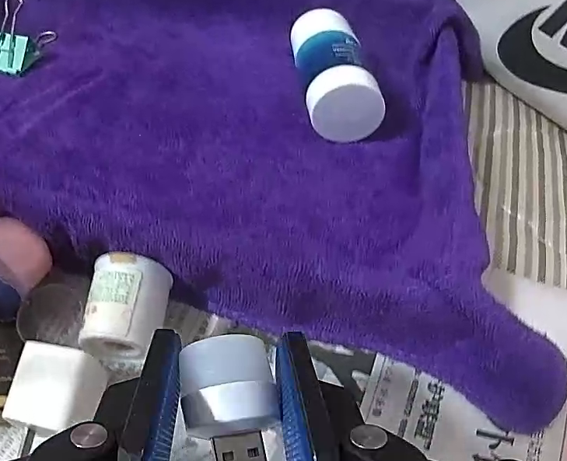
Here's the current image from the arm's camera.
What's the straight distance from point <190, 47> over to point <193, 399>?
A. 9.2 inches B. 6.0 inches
A. 9.2 inches
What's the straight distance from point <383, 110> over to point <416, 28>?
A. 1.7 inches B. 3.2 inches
B. 3.2 inches
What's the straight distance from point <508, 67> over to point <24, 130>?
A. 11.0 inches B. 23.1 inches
A. 11.0 inches
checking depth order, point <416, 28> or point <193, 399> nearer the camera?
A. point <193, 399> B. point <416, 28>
A. point <193, 399>
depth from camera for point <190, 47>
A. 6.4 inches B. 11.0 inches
B. 11.0 inches
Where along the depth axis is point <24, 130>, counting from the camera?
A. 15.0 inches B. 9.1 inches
B. 9.1 inches
